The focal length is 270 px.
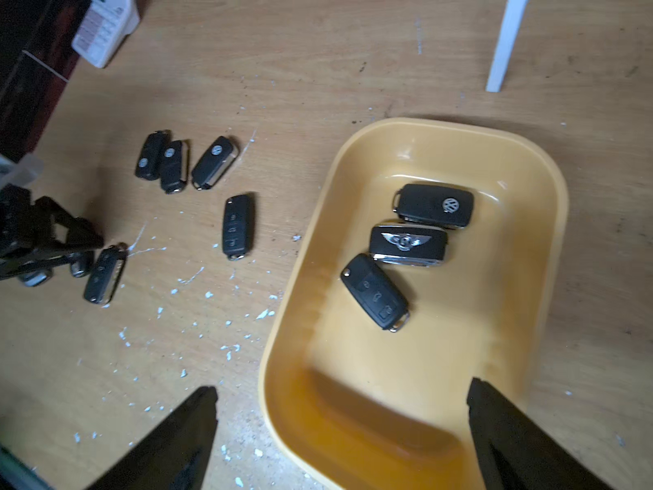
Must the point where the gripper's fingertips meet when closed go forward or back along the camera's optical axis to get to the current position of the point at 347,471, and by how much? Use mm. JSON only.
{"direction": "forward", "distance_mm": 82}

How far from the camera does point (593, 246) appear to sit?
210 mm

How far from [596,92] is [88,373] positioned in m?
0.605

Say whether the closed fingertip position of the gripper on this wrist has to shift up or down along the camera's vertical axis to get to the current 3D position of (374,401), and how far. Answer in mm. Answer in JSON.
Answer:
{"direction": "down", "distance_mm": 74}

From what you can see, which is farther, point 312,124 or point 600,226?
point 312,124

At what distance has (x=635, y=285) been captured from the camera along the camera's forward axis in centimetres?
19.6

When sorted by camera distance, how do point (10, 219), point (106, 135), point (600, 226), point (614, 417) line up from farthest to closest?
point (106, 135) > point (10, 219) > point (600, 226) > point (614, 417)

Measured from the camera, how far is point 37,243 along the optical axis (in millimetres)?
306

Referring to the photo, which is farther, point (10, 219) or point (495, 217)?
point (10, 219)

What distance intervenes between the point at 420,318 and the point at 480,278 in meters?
0.060

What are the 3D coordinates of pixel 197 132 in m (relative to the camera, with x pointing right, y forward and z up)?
(-0.179, 0.388, 0.146)

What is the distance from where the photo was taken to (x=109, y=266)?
0.354 metres

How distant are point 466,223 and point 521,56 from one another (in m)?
0.181

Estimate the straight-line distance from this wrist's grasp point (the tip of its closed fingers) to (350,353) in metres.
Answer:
0.159

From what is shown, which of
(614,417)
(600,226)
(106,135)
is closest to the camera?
(614,417)

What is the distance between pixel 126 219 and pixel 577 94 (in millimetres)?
536

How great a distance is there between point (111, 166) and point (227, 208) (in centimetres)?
25.5

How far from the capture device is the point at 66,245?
0.346 m

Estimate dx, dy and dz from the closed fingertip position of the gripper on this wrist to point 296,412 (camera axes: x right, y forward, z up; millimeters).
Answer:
(-27, 126, -75)

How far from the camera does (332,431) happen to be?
8.48 inches

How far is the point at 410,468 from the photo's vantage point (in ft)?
0.651

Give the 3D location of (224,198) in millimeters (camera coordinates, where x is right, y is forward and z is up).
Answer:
(-125, 343, 53)

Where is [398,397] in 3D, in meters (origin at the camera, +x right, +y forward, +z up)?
(0.061, 0.227, -0.118)

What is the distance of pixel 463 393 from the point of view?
0.214 m

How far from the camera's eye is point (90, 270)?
1.261 ft

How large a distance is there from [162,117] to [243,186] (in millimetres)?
204

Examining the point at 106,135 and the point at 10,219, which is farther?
the point at 106,135
